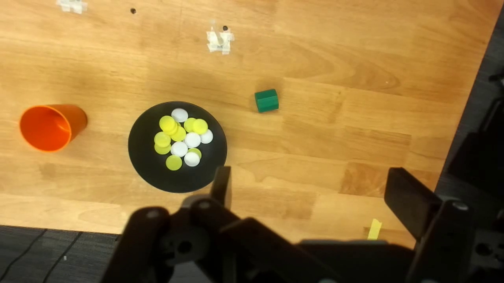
Query: With a barrier placed midway between the green block at (266, 97) and the orange cup, which side of it in the image, right or left, would the arm reach to grab the green block at (266, 97)?
a. right
b. left
Result: a. right
Query: A box must be placed so both the green block at (266, 97) and the orange cup are to its right in the image. Which one should it sit just beside, the orange cup or the green block at (266, 97)?
a. the green block
b. the orange cup
Result: b. the orange cup
